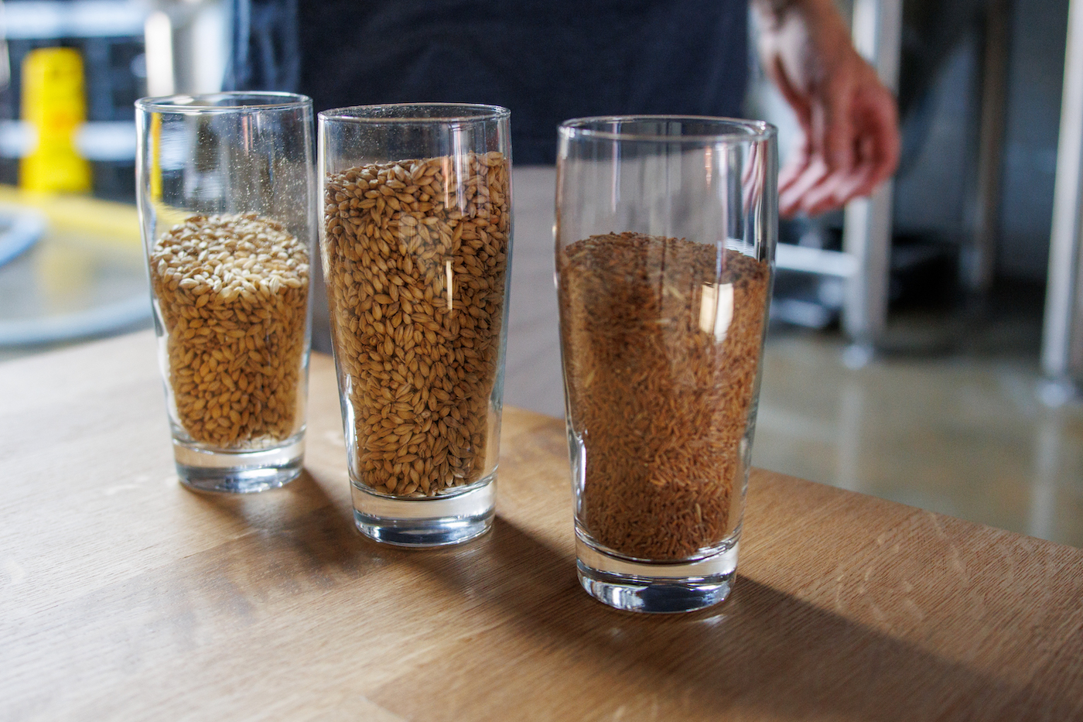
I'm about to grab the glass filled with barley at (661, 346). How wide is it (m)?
0.062m
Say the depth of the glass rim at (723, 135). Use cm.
49.7cm
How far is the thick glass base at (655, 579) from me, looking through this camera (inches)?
20.2in
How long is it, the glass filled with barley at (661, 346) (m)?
0.154m
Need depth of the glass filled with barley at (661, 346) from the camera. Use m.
0.484m
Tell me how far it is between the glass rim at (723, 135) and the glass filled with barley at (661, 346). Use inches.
2.8in
